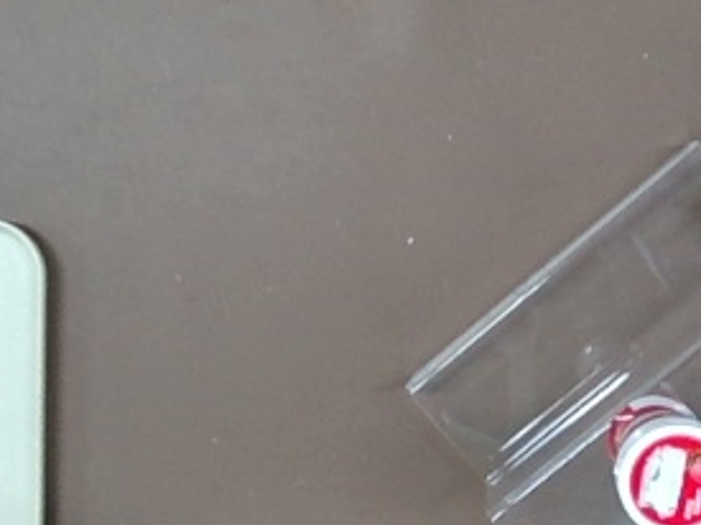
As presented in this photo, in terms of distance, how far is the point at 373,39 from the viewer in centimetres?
60.4

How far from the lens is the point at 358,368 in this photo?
0.615 meters

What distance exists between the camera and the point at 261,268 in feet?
2.045

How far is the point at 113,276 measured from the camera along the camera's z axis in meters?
0.641

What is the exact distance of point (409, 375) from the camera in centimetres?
60.9

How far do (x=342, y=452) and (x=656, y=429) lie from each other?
0.258 metres

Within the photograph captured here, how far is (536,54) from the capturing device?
1.924ft

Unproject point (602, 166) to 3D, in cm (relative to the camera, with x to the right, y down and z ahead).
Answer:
(14.7, -5.7, 58.3)

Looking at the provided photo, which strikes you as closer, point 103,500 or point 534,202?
point 534,202

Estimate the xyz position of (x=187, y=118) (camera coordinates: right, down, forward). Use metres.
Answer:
(-0.094, -0.084, 0.627)

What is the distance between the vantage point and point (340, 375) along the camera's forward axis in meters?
0.617

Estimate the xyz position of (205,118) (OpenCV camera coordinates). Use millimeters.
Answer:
(-84, -84, 625)

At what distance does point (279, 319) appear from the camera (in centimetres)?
62.3

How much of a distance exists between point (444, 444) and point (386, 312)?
8.8cm

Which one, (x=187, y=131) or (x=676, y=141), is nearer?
(x=676, y=141)

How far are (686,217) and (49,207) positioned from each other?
38.0cm

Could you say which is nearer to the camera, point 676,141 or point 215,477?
point 676,141

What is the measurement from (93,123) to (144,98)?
35mm

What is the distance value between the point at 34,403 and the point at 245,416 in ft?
0.425

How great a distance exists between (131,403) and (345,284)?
152 mm

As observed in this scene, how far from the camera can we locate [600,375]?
582 millimetres
